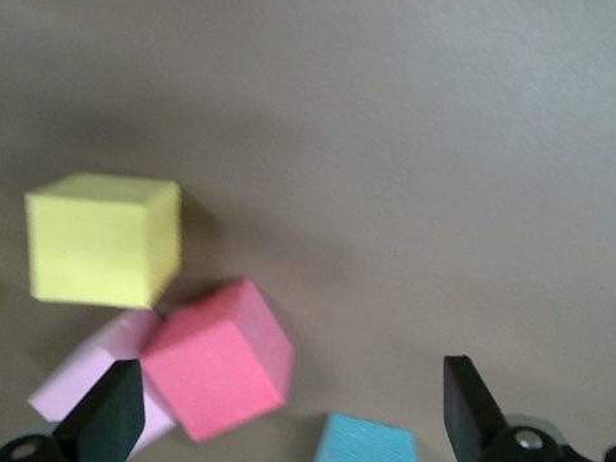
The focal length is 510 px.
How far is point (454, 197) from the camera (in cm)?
32.2
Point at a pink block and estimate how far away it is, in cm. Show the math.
Location: (217, 361)
Opposite edges: (161, 392), (283, 332)
Size in the image = sqrt((283 - 161)^2 + (392 - 332)^2) = 136 px
Real size: about 8.2 cm
Depth = focal length * real size / size in the image = 510 * 8.2 / 136 = 30.8 cm
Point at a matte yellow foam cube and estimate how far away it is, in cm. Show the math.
Location: (103, 231)
Opposite edges: (29, 240), (180, 240)
Size in the image = 180 - 29 = 151 px
Real size: about 8.6 cm
Depth = focal length * real size / size in the image = 510 * 8.6 / 151 = 29.0 cm
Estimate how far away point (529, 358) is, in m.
0.343
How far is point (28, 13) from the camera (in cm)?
30.6
